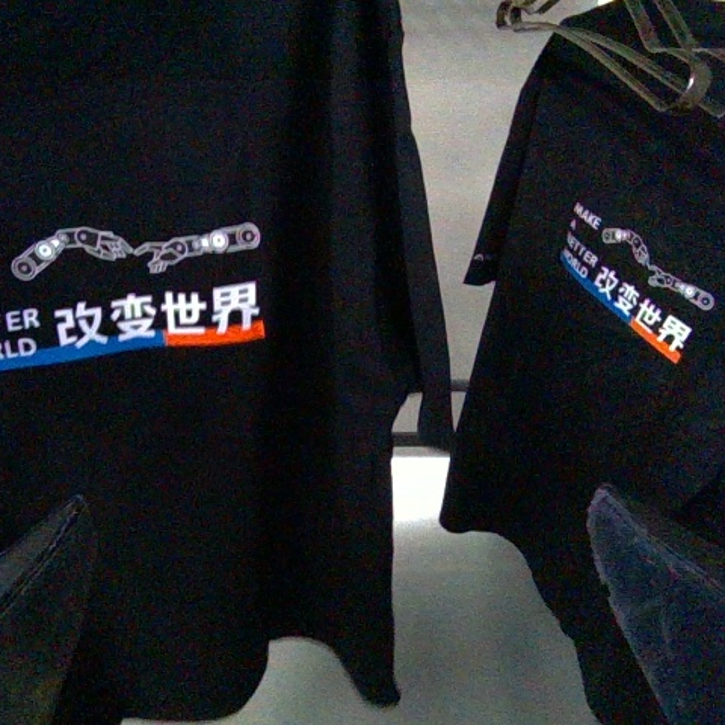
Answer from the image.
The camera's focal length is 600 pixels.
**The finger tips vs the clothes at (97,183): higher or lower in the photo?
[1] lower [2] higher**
1

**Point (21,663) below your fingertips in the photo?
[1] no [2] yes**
2

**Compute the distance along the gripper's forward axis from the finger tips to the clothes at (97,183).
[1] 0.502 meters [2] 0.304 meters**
2

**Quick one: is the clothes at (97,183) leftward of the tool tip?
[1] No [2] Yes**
2

